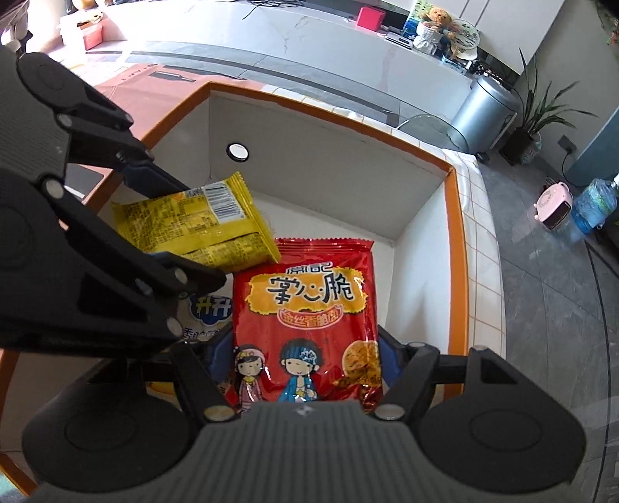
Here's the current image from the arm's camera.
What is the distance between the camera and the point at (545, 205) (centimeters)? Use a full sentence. From where the picture was taken, the point at (545, 205) is about 111.4 centimeters away.
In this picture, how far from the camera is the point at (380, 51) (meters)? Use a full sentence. The distance between the lens and the point at (380, 51) is 1.160 meters.
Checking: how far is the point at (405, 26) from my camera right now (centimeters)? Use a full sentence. The estimated depth of the point at (405, 26) from the camera is 114.7 centimeters.
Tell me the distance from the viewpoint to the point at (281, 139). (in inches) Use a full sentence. The distance between the lens and the point at (281, 139) is 8.9 inches.
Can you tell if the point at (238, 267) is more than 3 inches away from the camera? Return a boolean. true
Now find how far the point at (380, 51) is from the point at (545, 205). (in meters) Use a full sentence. The 3D distance between the point at (545, 205) and the point at (380, 51) comes to 1.171 meters.
